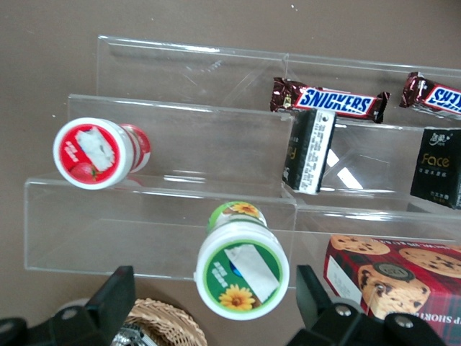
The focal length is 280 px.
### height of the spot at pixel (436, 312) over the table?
233 millimetres.

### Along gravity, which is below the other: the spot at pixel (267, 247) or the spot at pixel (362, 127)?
The spot at pixel (362, 127).

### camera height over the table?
382 millimetres.

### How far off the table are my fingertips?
235 millimetres.

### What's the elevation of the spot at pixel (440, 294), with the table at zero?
233 millimetres.

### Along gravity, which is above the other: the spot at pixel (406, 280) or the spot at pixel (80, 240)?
The spot at pixel (406, 280).

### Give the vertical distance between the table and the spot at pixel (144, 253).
146 millimetres.

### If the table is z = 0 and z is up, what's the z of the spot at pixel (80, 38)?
0 millimetres.

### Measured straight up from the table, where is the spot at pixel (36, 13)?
0 millimetres.

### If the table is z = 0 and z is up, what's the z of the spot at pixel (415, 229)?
152 millimetres.

